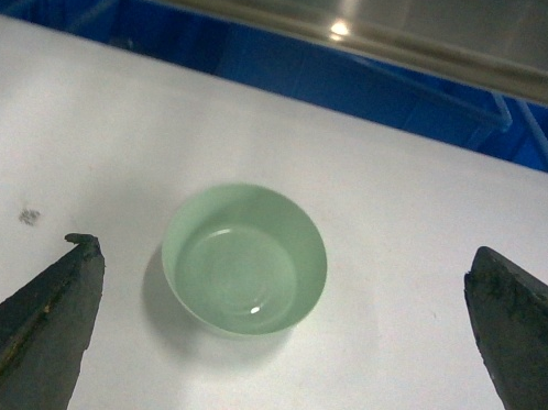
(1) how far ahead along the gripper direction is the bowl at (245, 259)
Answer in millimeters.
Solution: Still 189 millimeters.
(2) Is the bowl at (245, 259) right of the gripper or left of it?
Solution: That's left.
